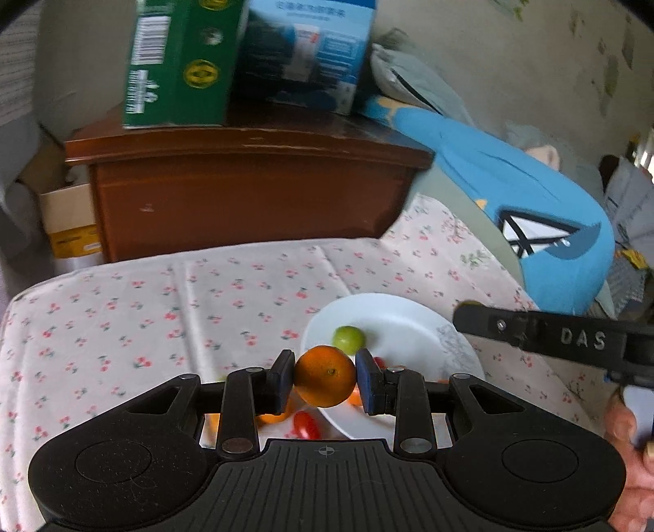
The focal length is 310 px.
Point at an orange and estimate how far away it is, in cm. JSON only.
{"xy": [325, 374], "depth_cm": 13.4}
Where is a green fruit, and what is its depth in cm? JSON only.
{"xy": [348, 339], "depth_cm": 28.8}
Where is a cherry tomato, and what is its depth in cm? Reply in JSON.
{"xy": [305, 427], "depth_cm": 22.2}
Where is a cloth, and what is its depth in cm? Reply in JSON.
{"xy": [89, 339], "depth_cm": 23.8}
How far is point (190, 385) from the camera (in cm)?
8.7
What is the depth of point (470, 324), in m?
0.161
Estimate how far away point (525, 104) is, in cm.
84.5
